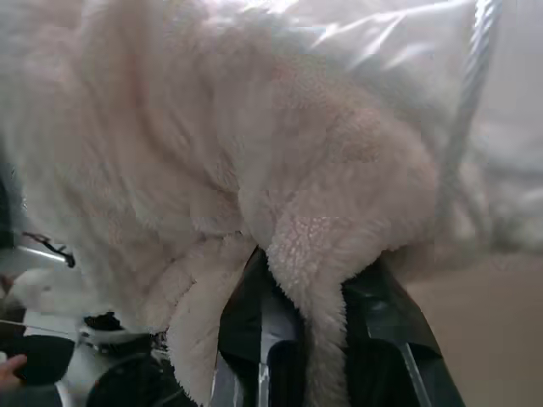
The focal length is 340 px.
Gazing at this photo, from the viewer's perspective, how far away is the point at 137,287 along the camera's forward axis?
11.3cm

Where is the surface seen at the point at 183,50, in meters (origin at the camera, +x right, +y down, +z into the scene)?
(-0.019, -0.035, 0.076)

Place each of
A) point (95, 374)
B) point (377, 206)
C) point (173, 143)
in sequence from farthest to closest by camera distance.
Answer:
point (95, 374) → point (173, 143) → point (377, 206)

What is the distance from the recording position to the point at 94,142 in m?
0.084

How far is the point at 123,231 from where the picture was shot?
3.97 inches

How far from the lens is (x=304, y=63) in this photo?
0.068m

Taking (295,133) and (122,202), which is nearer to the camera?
(295,133)

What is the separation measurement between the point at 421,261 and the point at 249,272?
3.9cm

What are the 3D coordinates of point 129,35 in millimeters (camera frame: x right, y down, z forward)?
(-32, -39, 78)

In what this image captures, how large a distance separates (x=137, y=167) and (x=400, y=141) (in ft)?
0.215

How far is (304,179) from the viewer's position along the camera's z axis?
0.220 ft

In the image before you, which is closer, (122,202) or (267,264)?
(267,264)

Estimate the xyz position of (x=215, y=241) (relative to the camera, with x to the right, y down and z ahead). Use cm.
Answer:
(-1.5, 1.1, 10.0)

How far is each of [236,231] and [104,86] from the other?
0.050 meters

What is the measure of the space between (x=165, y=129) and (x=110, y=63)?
1.9 cm

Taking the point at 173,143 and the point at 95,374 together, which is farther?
the point at 95,374

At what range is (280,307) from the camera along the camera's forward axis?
0.190ft

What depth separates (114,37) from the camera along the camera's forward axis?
7.8 centimetres

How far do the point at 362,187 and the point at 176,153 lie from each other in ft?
0.165

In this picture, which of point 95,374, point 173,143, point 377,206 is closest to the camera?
point 377,206

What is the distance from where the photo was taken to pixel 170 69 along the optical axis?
0.257 ft

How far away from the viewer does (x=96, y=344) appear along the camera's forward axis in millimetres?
240
